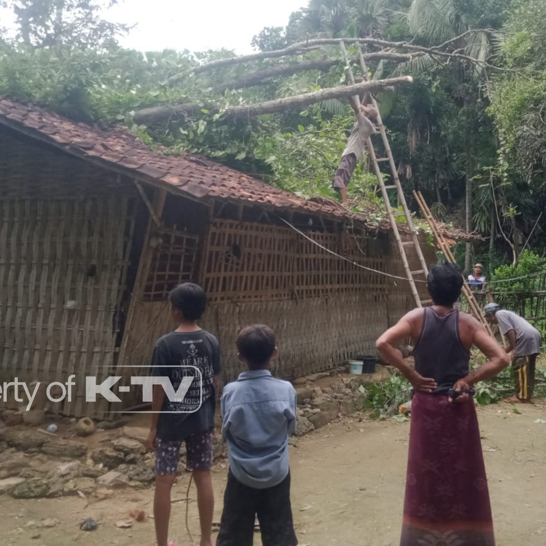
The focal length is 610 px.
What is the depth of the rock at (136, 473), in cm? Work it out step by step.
Edges: (118, 470), (154, 476)
Real size ≈ 31.9 cm
Size in the image = sqrt((154 - 118)^2 + (476 - 470)^2) = 36 px
Distance = focal length * real size / size in the image = 610 * 31.9 / 36 = 540.5 cm
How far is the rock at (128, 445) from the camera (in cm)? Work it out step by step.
Edges: (112, 443), (145, 449)
Real size ≈ 29.8 cm
Size in the image = sqrt((145 - 112)^2 + (449 - 443)^2) = 34 px
Distance = focal length * real size / size in the image = 610 * 29.8 / 34 = 534.6 cm
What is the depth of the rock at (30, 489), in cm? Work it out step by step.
Edges: (11, 490), (49, 488)
Real size ≈ 31.1 cm
Size in the image = sqrt((49 - 11)^2 + (490 - 488)^2) = 38 px
Distance = focal length * real size / size in the image = 610 * 31.1 / 38 = 499.2 cm
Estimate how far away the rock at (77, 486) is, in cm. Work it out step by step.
Edges: (63, 486), (96, 485)
Real size ≈ 26.5 cm
Size in the image = sqrt((96 - 63)^2 + (486 - 485)^2) = 33 px
Distance = focal length * real size / size in the image = 610 * 26.5 / 33 = 489.8 cm
